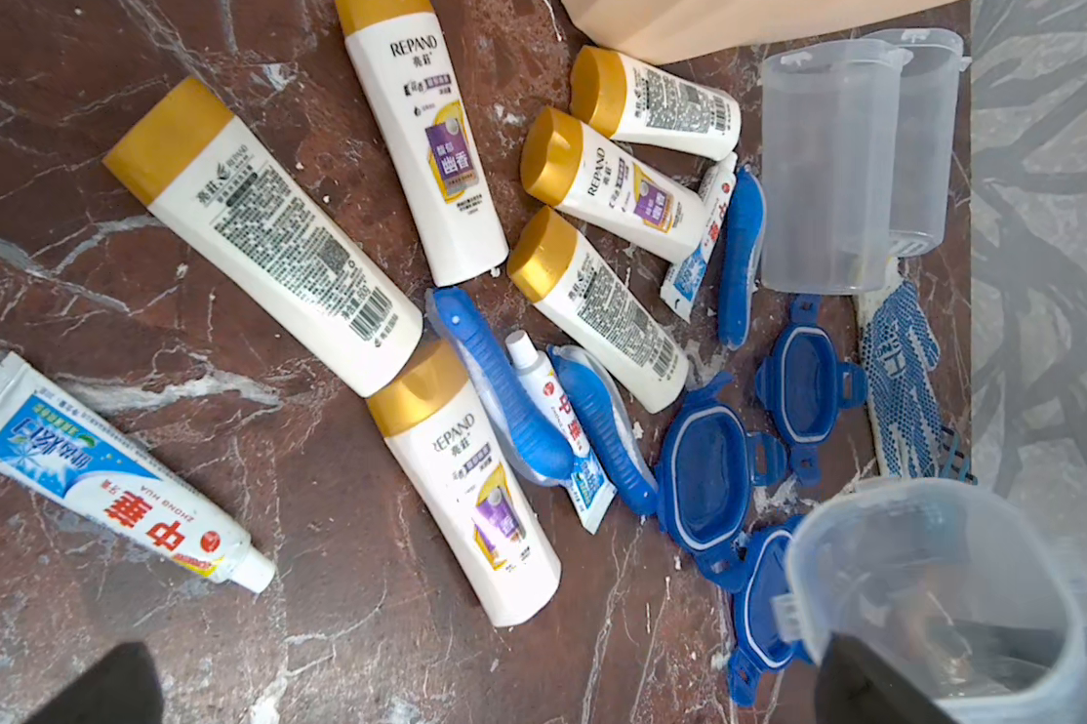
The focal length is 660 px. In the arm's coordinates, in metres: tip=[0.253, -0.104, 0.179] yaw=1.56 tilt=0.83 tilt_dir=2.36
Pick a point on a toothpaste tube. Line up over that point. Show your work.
Toothpaste tube: pixel (22, 424)
Spot straight below the gripper: (197, 500)
Gap right in the picture ≈ -0.049 m
Gap up in the picture ≈ 0.025 m
Picture right, in the arm's axes = (cos(yaw), sin(yaw)) = (cos(1.56), sin(1.56)) = (0.011, 1.000)
Picture up, in the arm's axes = (-sin(yaw), cos(yaw)) = (-1.000, 0.011)
Move = gap right * picture right + gap up * picture up = -0.049 * (0.011, 1.000) + 0.025 * (-1.000, 0.011) = (-0.026, -0.049) m
New position = tip + move = (0.253, -0.104) + (-0.026, -0.049) = (0.227, -0.153) m
Length of the move = sqrt((-0.026)^2 + (-0.049)^2) = 0.055 m
Lined up before moving (within 0.02 m)? 0.055 >= 0.02, so no
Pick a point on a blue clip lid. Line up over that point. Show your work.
Blue clip lid: pixel (705, 469)
Spot straight below the gripper: (197, 500)
Gap right in the picture ≈ 0.301 m
Gap up in the picture ≈ -0.019 m (measured parallel to the ground, though from here the point appears above the landing spot)
Picture right, in the arm's axes = (cos(yaw), sin(yaw)) = (cos(1.56), sin(1.56)) = (0.011, 1.000)
Picture up, in the arm's axes = (-sin(yaw), cos(yaw)) = (-1.000, 0.011)
Move = gap right * picture right + gap up * picture up = 0.301 * (0.011, 1.000) + (-0.019) * (-1.000, 0.011) = (0.022, 0.301) m
New position = tip + move = (0.253, -0.104) + (0.022, 0.301) = (0.275, 0.197) m
Length of the move = sqrt(0.022^2 + 0.301^2) = 0.302 m
Lined up before moving (within 0.02 m)? 0.302 >= 0.02, so no
